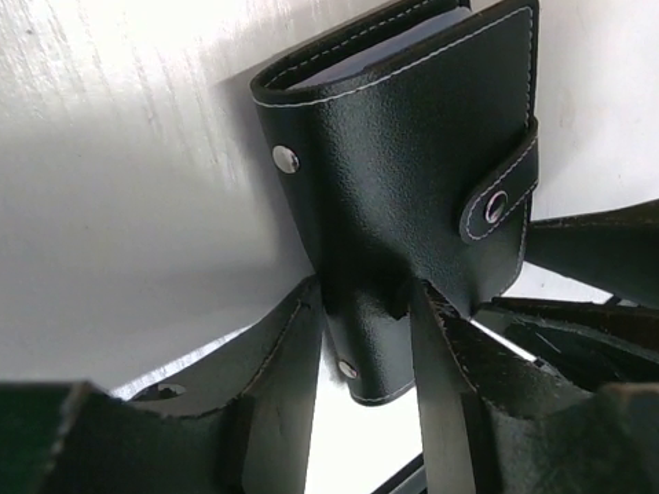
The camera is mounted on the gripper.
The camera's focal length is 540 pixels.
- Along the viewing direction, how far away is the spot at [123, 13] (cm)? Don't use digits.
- Ten centimetres
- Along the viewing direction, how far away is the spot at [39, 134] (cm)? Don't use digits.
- Ten centimetres
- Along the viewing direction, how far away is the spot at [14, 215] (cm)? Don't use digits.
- Ten centimetres
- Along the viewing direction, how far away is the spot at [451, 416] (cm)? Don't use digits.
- Seven centimetres
